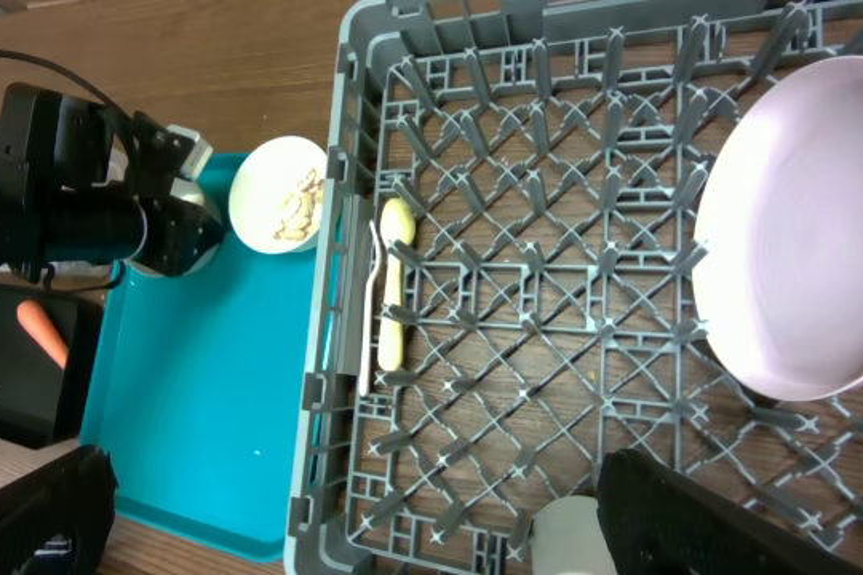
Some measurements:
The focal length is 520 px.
**Question:** How big is the sideways gap from the hand to the pale yellow utensil near (397, 216), and which way?
**Answer:** 35mm to the right

**Question:** What's the approach distance from the fingertips to the pale yellow utensil near (397, 216)?
**Answer:** about 378mm

**Question:** What lateral offset do the fingertips have to make up to be aligned with the pinkish-white plate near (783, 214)?
**Answer:** 255mm to the right

**Question:** What is the remaining forward travel for the fingers to reach the pinkish-white plate?
**Answer:** about 227mm

